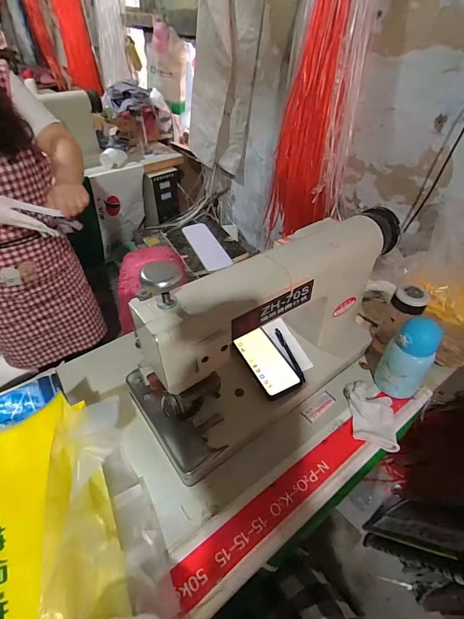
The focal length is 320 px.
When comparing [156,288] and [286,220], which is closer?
[156,288]

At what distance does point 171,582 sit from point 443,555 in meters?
0.715

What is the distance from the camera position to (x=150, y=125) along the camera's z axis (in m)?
1.766

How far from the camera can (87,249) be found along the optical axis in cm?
179.8

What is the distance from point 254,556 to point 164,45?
2.149m

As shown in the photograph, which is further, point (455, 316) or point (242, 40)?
point (242, 40)

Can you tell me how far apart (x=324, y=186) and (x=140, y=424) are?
94.1 centimetres

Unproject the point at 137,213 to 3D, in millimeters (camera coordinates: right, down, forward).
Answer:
(-537, -544, 1840)

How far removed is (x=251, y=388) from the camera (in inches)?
24.14

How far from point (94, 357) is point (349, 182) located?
39.25 inches

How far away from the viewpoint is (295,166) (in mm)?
1098

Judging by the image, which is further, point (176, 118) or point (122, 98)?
point (176, 118)

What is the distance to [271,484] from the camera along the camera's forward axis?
1.774 feet

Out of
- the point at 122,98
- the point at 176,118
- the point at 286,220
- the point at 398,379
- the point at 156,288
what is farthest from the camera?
the point at 176,118

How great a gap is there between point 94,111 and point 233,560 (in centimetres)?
188.0

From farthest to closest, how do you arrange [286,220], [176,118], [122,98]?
[176,118] > [122,98] > [286,220]

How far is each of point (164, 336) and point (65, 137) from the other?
0.732m

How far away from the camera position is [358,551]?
1037 millimetres

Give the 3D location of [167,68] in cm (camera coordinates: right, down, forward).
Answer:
(-34.0, -127.7, 173.6)

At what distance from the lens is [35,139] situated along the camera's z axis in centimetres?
83.8

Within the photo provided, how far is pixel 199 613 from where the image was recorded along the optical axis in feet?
1.379

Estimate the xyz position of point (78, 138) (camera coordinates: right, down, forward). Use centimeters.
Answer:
(-76.9, -85.7, 164.0)

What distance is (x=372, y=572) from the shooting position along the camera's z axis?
1.007m
